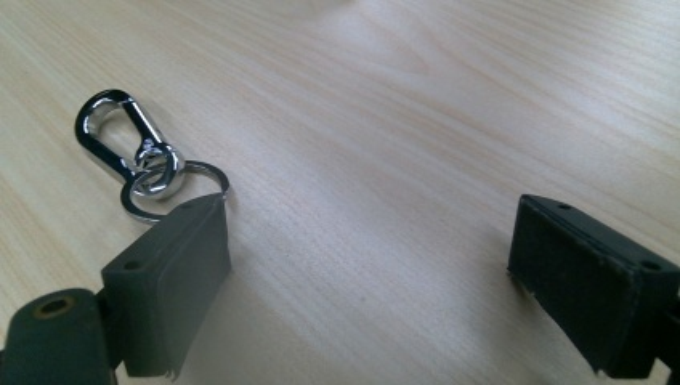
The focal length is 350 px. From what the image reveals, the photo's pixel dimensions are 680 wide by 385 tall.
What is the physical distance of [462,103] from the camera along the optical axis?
13.3cm

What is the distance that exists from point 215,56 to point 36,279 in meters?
0.099

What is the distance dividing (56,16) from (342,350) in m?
0.187

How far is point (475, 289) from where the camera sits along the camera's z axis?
3.91 inches

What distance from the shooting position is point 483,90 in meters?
0.136

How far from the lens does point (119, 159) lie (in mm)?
115

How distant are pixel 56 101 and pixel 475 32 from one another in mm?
172

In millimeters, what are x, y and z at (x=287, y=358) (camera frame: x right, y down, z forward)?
(-13, 43, 91)

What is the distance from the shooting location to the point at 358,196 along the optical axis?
0.113m

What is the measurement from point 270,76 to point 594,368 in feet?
0.433

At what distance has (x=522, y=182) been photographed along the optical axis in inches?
4.58

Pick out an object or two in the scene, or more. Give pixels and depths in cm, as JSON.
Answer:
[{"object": "key clip", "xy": [137, 156], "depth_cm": 11.4}]

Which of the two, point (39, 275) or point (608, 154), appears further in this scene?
point (608, 154)

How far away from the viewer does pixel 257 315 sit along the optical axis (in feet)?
0.313

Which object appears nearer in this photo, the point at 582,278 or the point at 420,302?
the point at 582,278

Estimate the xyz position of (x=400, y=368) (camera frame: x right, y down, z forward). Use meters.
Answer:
(0.016, 0.046, 0.090)

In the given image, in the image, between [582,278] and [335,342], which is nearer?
[582,278]

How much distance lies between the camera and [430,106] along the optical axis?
132 millimetres
